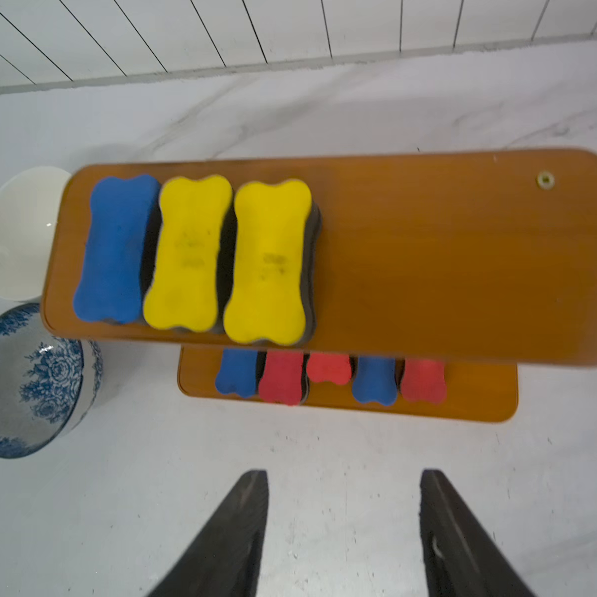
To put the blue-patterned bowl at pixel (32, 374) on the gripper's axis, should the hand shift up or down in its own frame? Down
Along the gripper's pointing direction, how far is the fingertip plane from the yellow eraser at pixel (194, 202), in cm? Roughly 10 cm
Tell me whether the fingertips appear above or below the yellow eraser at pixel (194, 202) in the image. Below
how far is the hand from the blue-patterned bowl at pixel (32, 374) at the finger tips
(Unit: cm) Roughly 38 cm
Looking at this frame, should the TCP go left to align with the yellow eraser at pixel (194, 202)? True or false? True
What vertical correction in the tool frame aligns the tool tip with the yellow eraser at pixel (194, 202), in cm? Up 5 cm
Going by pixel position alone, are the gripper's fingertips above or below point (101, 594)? Above
